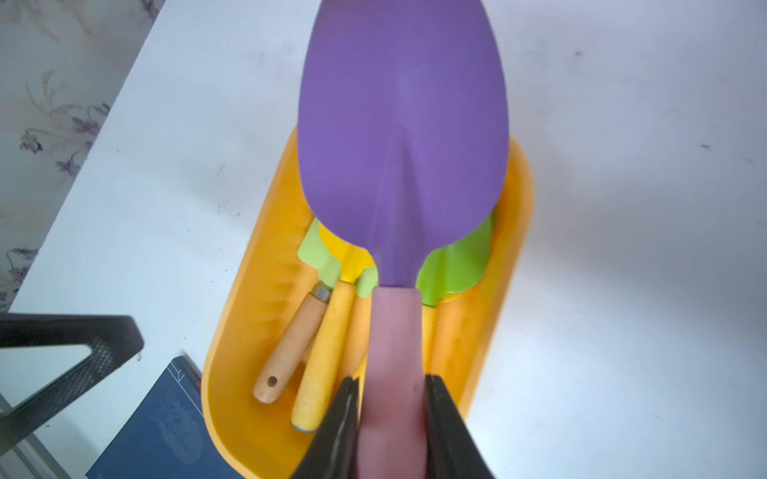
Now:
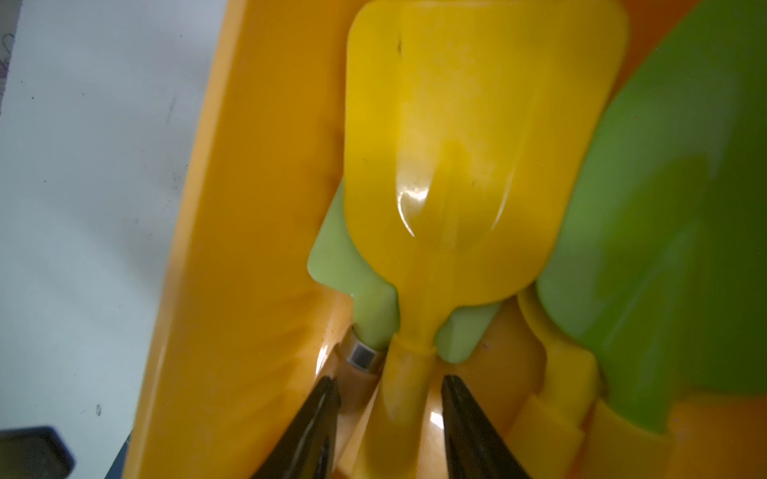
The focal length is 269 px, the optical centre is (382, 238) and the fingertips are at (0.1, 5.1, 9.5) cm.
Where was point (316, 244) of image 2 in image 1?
[303, 242]
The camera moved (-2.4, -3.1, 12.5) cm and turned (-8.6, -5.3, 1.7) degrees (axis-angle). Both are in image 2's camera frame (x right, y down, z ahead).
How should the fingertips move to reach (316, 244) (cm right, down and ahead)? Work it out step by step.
Same point in image 1: (303, 242)
Lens distortion: small
With the camera's turn undone = (303, 242) rotated by (8.6, 5.3, -1.7) degrees = (328, 204)
Parallax in y = 204 − 244 = -40 px
Pixels from centre = 204 − 238 = -34 px
Depth = (focal length × move down − pixels from centre × move ahead) ÷ parallax = (269 × (-3.1) − (-34) × 12.5) ÷ (-40) = (-833.9 − (-425)) ÷ (-40) = -408.9 ÷ (-40) = 10.2 cm
Right of the camera = (x − centre x) × depth ÷ focal length = (316 − 382) × 10.2 ÷ 269 = -2.5 cm
Down from the camera = (y − centre y) × depth ÷ focal length = (244 − 238) × 10.2 ÷ 269 = 0.2 cm
From the fingertips = (right, down, depth) − fingertips = (-2.5, 0.2, 10.2) − (0.1, 5.1, 9.5) = (-2.6, -4.9, 0.7) cm
Between the fingers? no
